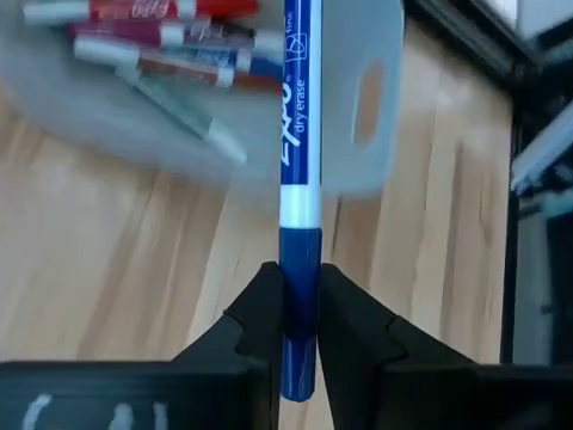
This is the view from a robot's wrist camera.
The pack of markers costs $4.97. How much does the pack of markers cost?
The pack of markers costs $4.97.

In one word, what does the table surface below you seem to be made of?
Wood

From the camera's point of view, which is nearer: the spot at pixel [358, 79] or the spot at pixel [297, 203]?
the spot at pixel [297, 203]

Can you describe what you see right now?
I see my gripper holding a blue marker above a table, with a pale bin of other colored markers in the background.

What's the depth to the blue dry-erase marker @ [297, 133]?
9.6cm

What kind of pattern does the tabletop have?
Wood grain in light and darker strips

